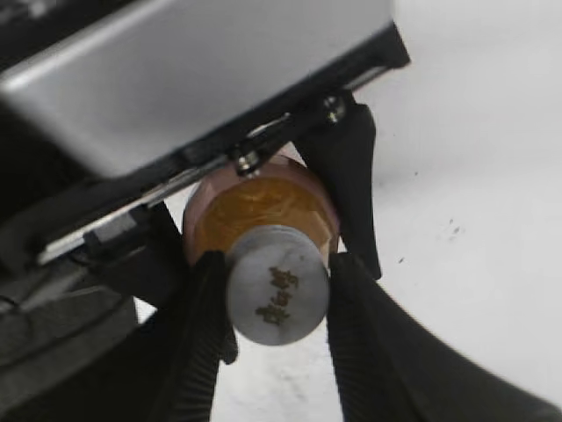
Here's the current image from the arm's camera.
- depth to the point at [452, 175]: 33.6 cm
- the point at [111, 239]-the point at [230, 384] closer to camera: the point at [111, 239]
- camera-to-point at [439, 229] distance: 34.4 cm
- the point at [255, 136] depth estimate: 13.3 cm
